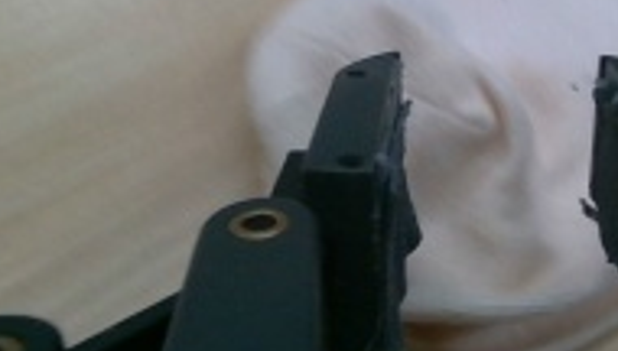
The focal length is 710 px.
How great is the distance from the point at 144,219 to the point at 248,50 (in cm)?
4.0

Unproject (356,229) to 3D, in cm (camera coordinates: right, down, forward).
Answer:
(0.5, 0.6, 7.5)

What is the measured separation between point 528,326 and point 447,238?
0.022 meters

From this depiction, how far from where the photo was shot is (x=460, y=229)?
106 millimetres

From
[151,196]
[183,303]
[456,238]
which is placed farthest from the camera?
[151,196]

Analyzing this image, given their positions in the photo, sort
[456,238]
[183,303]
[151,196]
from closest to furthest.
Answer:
[183,303] < [456,238] < [151,196]

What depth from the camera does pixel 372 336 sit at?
3.05 inches

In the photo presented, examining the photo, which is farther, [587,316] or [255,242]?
[587,316]

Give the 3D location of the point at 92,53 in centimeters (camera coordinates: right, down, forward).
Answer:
(-4.0, -2.3, 14.0)

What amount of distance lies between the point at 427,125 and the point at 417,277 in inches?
1.03

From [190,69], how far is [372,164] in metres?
0.074

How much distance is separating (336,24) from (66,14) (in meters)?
0.053

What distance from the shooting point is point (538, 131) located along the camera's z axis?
4.87 inches

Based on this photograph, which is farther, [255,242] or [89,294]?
[89,294]

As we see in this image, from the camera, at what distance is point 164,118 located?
0.133m

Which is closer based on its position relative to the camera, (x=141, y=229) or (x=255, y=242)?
(x=255, y=242)

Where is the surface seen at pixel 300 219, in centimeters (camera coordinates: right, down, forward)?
(-0.1, 0.4, 7.2)

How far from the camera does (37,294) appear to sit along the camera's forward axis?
116mm

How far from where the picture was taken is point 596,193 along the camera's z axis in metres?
0.094

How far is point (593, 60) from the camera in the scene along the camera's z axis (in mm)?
141

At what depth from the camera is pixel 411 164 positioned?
4.39 inches

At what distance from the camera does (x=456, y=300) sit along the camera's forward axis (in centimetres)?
11.2

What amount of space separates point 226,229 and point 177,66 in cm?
7.4
